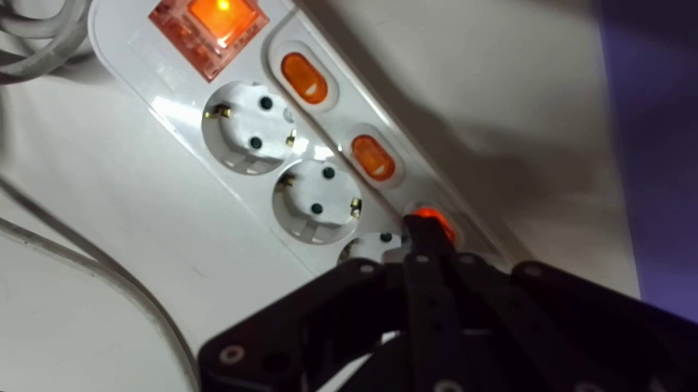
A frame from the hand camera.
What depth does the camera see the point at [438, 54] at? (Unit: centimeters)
18.6 cm
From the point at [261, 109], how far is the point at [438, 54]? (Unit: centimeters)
8.5 cm
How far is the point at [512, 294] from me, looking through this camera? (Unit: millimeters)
102 mm
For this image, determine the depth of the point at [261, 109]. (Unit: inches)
7.0 in
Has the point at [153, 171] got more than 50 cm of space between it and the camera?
Nope
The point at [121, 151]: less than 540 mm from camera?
Yep
